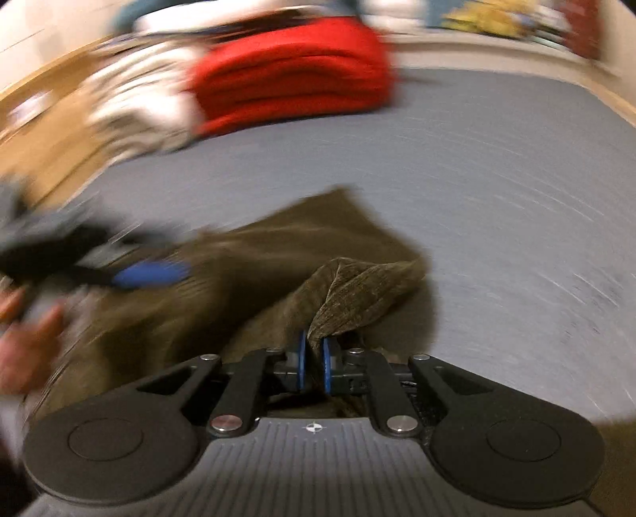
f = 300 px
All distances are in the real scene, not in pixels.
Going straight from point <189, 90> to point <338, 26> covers 45.6 cm.
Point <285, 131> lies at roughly 67.4 cm from the camera.
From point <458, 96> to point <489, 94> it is 10.2 cm.
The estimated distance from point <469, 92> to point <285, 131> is 52.5 cm.
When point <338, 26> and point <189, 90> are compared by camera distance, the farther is point <189, 90>.
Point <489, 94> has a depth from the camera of 61.1 cm.
